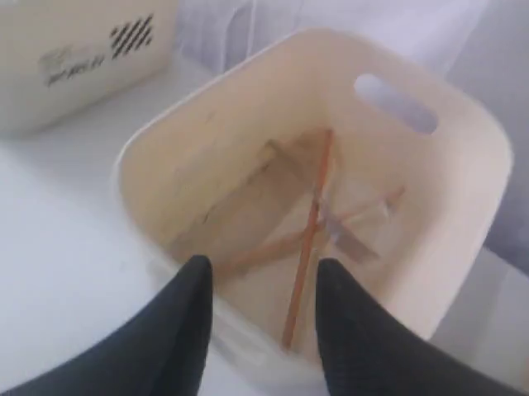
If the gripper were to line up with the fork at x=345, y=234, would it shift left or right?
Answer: right
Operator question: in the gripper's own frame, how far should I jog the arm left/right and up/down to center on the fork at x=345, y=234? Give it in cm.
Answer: 8 to the right and 11 down
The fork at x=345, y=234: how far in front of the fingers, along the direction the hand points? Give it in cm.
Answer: 24
